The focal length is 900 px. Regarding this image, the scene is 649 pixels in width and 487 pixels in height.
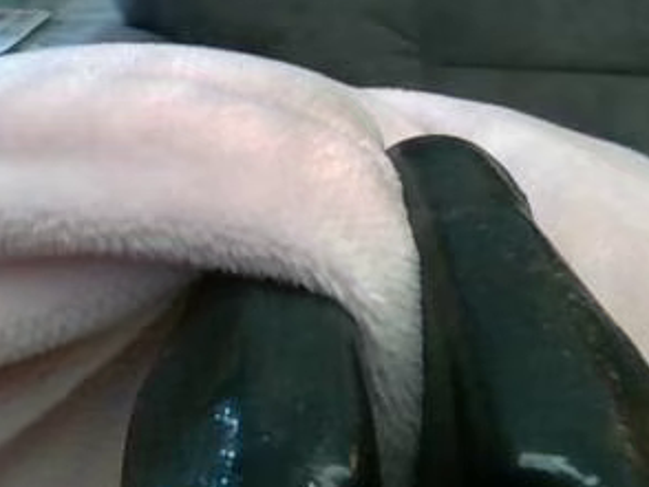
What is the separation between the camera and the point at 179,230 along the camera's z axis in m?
0.067

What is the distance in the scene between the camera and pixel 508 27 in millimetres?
793

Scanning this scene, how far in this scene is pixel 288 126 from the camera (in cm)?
7.5

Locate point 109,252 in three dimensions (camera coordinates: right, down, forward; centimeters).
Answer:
(-1.7, 0.1, 7.0)

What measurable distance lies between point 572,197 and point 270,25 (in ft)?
2.382

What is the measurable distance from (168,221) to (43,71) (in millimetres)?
25

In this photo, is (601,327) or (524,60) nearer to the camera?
(601,327)

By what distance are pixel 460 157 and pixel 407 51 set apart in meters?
0.737

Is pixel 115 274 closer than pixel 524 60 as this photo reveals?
Yes

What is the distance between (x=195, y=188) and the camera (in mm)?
69

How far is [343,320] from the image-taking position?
6.5cm

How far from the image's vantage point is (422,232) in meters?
0.072

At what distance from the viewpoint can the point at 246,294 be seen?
6.5 centimetres

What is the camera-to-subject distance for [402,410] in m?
0.069

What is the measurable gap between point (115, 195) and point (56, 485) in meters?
0.033

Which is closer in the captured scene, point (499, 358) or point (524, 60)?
point (499, 358)

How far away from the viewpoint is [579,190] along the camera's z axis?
0.101m

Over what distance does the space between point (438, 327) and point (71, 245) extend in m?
0.029

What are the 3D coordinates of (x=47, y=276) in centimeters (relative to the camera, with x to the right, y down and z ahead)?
(-2.3, 0.3, 7.2)

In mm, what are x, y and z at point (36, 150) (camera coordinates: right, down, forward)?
(-25, -8, 74)
